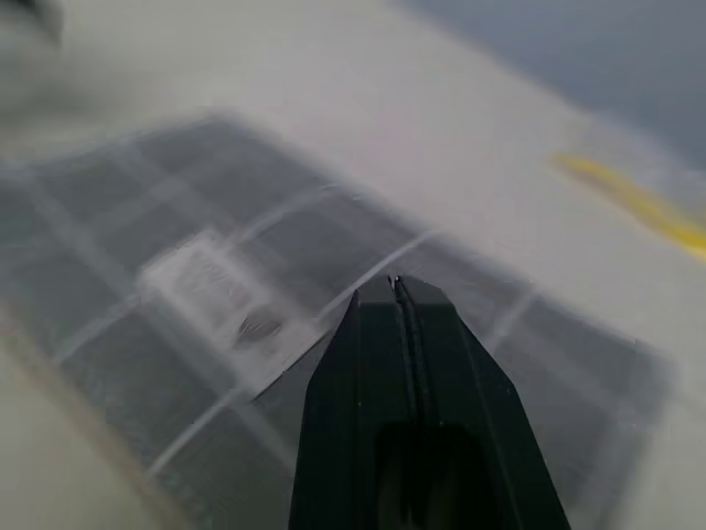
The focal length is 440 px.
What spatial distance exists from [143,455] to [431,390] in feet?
0.289

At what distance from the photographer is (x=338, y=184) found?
20.3 centimetres

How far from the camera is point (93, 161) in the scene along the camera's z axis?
0.602 ft

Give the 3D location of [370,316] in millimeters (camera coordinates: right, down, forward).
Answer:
(4, 9, 74)

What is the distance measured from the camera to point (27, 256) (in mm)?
145

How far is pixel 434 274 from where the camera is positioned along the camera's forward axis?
170 mm

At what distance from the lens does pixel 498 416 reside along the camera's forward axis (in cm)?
5.9

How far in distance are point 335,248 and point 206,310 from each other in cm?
5.5

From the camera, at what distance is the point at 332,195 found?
0.195 metres

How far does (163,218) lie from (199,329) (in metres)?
0.055

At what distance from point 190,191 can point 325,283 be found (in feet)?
0.238

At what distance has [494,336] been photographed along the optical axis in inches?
6.00

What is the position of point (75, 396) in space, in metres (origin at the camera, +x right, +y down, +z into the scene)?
(-0.076, 0.037, 0.120)

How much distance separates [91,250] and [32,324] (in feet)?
0.106

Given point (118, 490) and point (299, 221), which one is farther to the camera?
point (299, 221)

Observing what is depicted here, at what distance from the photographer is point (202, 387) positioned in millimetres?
122

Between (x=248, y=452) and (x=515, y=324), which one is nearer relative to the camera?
(x=248, y=452)

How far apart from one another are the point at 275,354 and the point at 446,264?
8.2cm

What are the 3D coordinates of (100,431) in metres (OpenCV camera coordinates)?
(-0.066, 0.045, 0.115)

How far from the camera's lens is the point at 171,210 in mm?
170

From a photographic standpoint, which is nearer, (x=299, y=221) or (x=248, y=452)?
(x=248, y=452)
